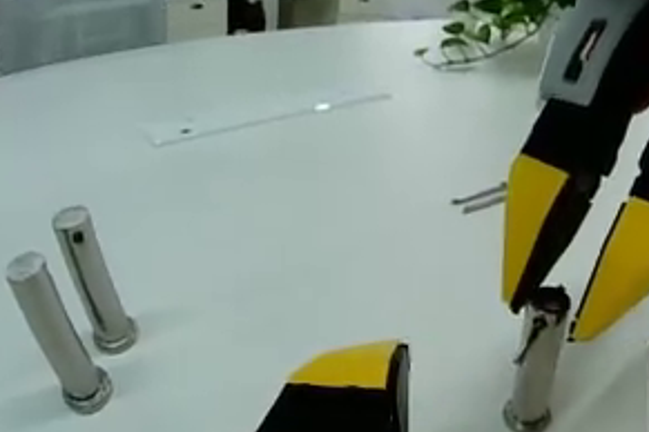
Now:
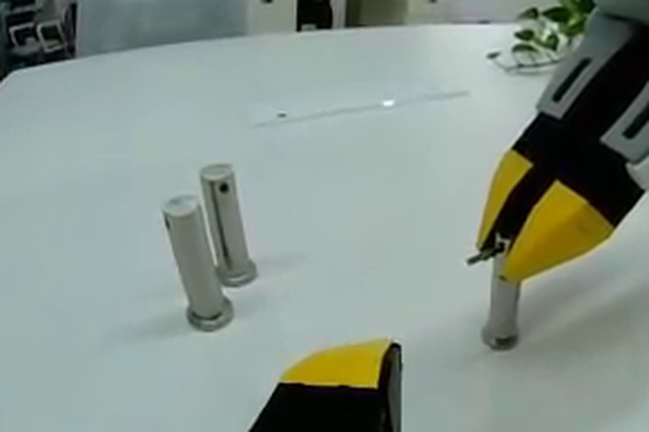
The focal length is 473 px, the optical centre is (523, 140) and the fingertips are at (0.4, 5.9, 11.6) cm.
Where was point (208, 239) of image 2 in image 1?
[66, 302]
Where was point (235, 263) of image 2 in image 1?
[110, 326]
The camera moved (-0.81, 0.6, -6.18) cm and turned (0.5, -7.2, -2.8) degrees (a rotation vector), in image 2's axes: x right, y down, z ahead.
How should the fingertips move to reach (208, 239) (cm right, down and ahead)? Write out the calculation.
In image 1: (66, 302)
Lens distortion: too large to triangulate
Depth ≈ 18.5 cm
Right of the camera ≈ -15.0 cm
Down from the camera ≈ 4.7 cm
From the fingertips = (right, down, depth) − fingertips = (-15.0, 4.7, 18.5) − (0.4, 5.9, 11.6) = (-15.4, -1.2, 6.9) cm
Between the fingers? no
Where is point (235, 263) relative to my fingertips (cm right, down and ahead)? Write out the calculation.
In image 1: (110, 326)
Lens distortion: too large to triangulate
Depth ≈ 21.6 cm
Right of the camera ≈ -15.7 cm
Down from the camera ≈ 6.7 cm
From the fingertips = (right, down, depth) − fingertips = (-15.7, 6.7, 21.6) − (0.4, 5.9, 11.6) = (-16.1, 0.8, 10.0) cm
Between the fingers? no
